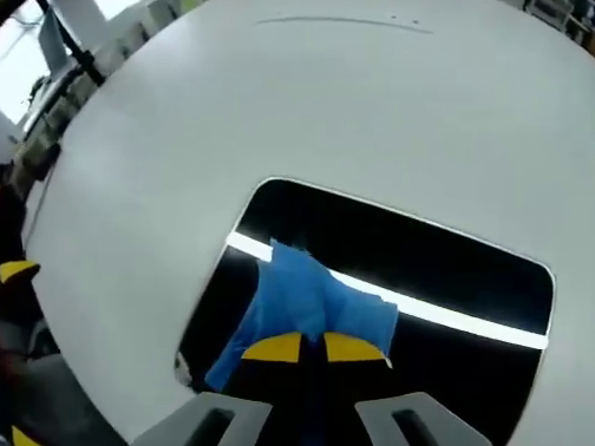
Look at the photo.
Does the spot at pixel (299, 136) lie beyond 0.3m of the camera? no
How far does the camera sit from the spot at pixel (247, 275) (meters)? 0.151
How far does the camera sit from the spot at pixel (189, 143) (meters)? 0.220
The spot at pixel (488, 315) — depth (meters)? 0.109
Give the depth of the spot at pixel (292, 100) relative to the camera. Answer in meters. 0.214
